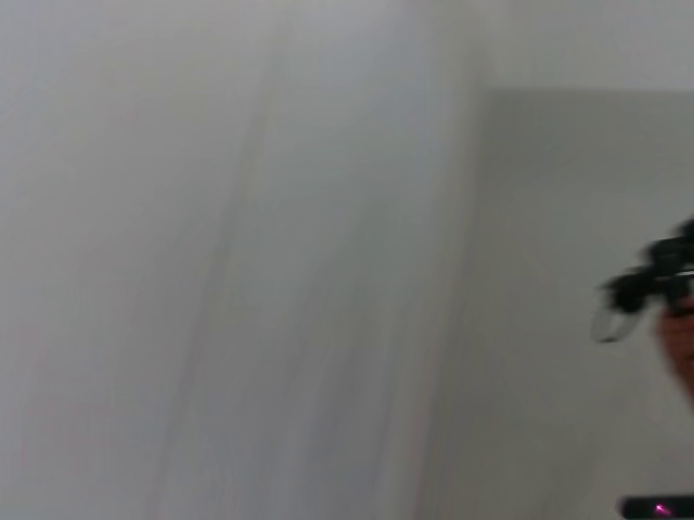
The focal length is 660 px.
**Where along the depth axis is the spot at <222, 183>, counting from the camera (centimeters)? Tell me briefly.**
The camera is separated from the spot at <222, 183> by 63.1 centimeters.

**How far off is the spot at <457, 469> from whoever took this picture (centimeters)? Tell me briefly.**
The spot at <457, 469> has a depth from the camera of 159.4 centimeters.

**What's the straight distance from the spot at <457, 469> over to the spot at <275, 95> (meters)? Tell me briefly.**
The spot at <275, 95> lies at a distance from the spot at <457, 469> of about 1.169 meters.

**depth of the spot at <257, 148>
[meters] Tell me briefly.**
The spot at <257, 148> sits 0.684 meters from the camera.

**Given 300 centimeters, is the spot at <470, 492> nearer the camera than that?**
yes

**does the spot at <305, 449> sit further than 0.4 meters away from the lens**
yes

